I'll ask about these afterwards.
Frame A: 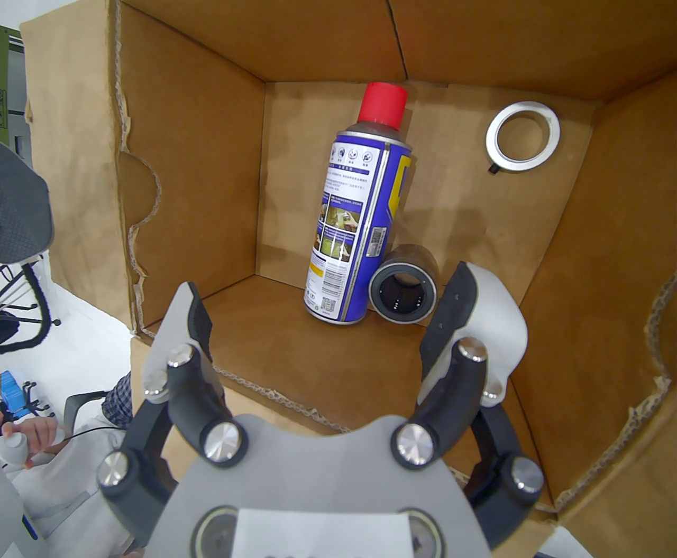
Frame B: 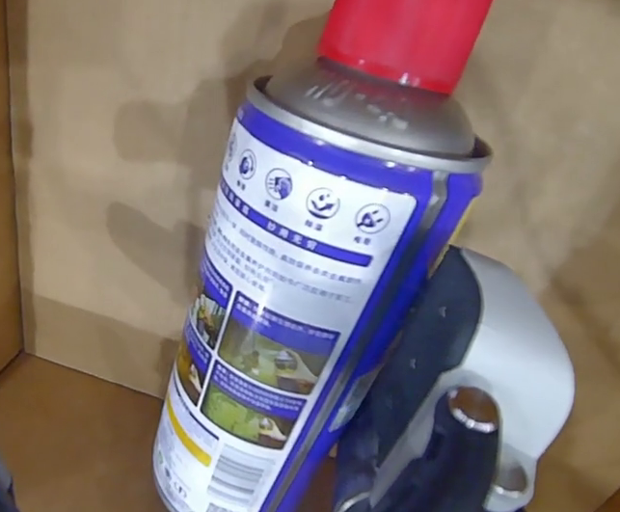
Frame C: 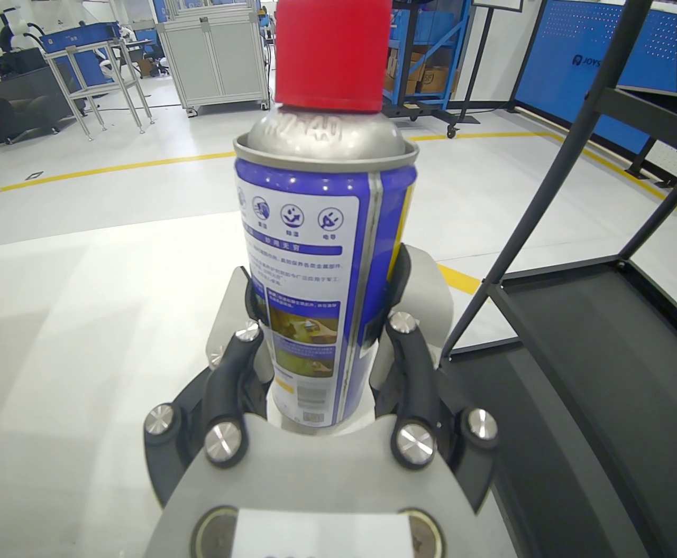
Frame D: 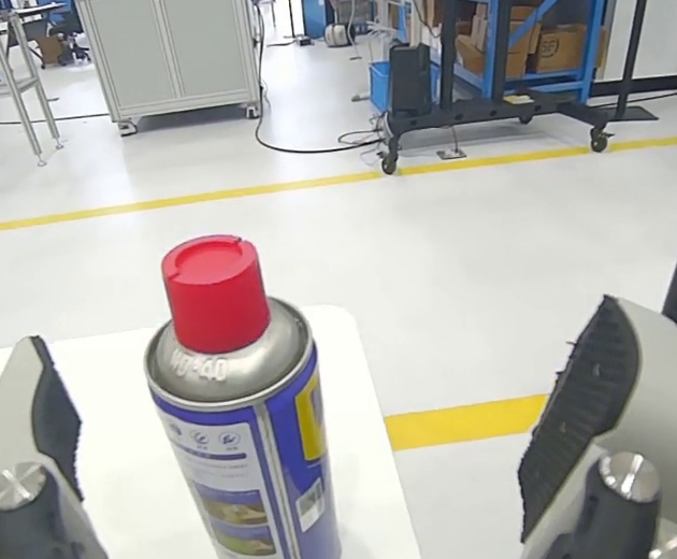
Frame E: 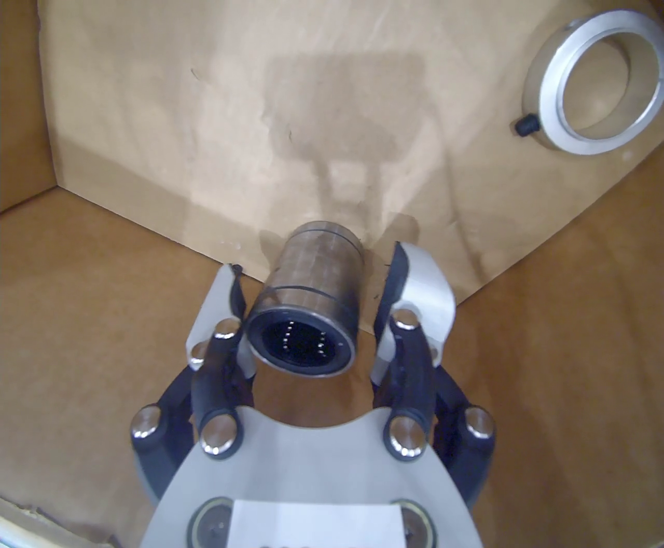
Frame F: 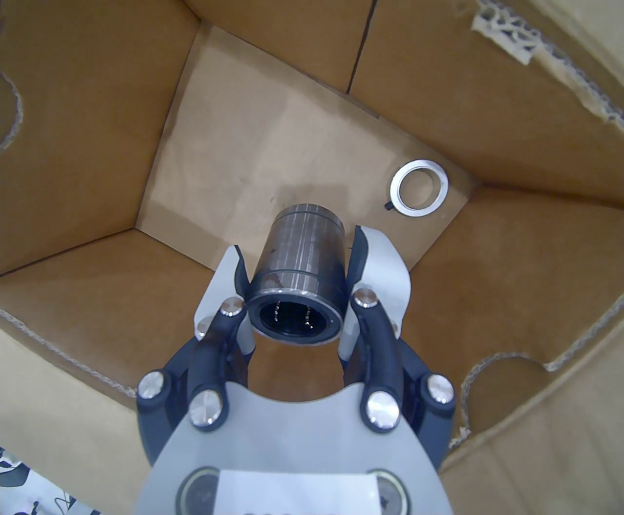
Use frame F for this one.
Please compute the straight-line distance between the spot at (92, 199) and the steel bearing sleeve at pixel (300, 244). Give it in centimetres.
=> 18.9 cm.
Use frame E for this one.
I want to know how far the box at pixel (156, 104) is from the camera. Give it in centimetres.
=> 11.8 cm.
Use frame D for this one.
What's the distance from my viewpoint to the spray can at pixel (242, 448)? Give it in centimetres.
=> 17.3 cm.
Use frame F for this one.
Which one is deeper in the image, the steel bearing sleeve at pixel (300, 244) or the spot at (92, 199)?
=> The spot at (92, 199).
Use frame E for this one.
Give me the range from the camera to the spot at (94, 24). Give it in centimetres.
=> 9.8 cm.
